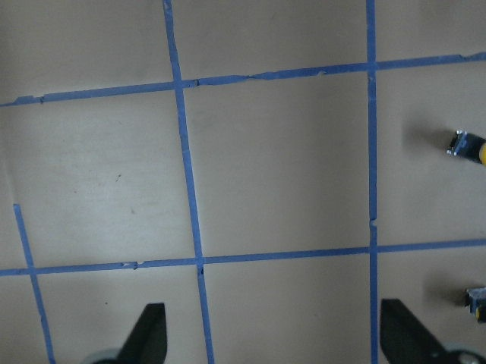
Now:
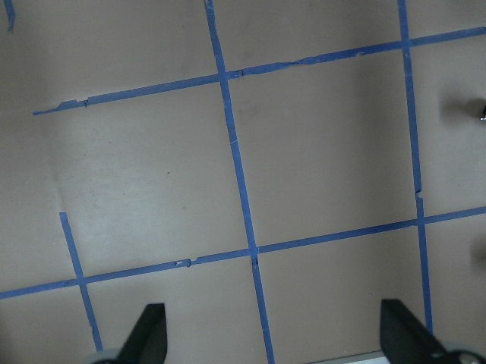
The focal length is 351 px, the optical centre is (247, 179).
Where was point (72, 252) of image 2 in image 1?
[24, 243]
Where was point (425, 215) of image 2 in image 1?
[378, 244]
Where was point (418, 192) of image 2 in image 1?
[373, 220]
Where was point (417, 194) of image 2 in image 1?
[371, 222]
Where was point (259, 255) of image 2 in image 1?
[205, 265]
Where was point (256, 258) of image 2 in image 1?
[202, 268]
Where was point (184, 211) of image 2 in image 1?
[133, 215]
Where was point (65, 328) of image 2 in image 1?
[16, 314]
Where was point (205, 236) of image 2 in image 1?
[153, 242]
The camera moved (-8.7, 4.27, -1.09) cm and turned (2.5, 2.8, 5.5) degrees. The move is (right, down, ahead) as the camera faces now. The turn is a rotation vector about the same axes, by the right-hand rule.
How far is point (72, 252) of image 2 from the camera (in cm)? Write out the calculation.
Match in image 1: (24, 243)
Lens distortion: small
Corrected for the turn = (24, 243) rotated by (-2.5, -2.8, -5.5) degrees = (5, 284)
Disparity in x = 5 - 72 = -67 px
Pixels from centre = 5 - 247 = -242 px
Depth = (focal length * move right - pixels from centre * move ahead) / disparity = (351 * (-8.7) - (-242) * (-1.09)) / (-67) = (-3053.7 - 263.78) / (-67) = -3317.48 / (-67) = 49.5 cm
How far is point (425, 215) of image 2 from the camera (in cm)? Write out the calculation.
Match in image 1: (378, 244)
Lens distortion: small
Corrected for the turn = (378, 244) rotated by (-2.5, -2.8, -5.5) degrees = (366, 247)
Disparity in x = 366 - 425 = -59 px
Pixels from centre = 366 - 247 = 119 px
Depth = (focal length * move right - pixels from centre * move ahead) / disparity = (351 * (-8.7) - 119 * (-1.09)) / (-59) = (-3053.7 - (-129.71)) / (-59) = -2923.99 / (-59) = 49.6 cm
